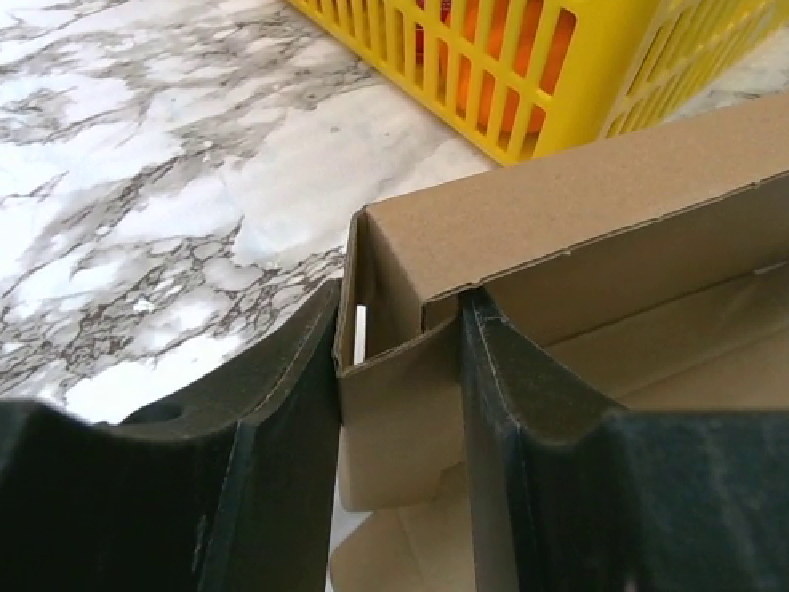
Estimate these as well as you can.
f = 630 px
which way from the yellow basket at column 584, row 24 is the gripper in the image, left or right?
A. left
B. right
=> A
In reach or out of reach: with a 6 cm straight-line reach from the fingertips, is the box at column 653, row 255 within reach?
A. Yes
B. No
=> B
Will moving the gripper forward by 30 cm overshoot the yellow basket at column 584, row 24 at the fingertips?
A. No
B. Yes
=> B
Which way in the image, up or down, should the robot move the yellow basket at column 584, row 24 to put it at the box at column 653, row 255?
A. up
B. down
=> B
